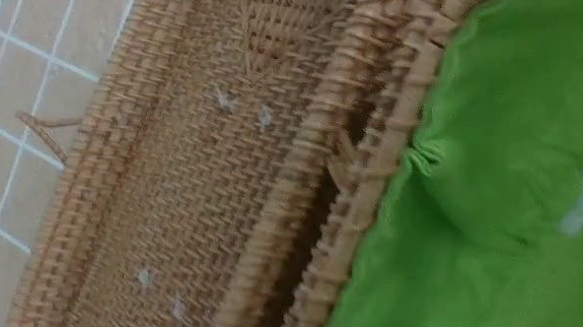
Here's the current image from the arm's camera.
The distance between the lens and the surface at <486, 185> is 243 millimetres.
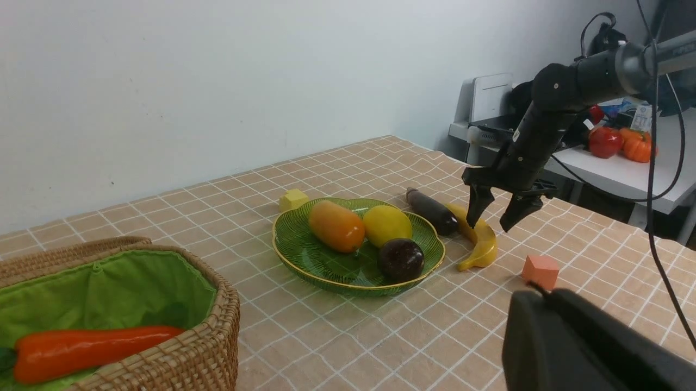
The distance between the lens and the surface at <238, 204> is 851 millimetres.
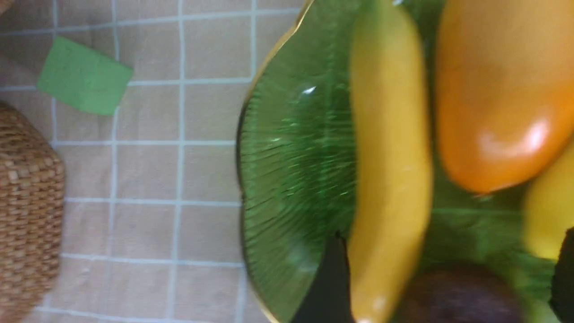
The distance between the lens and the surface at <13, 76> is 299 millimetres.
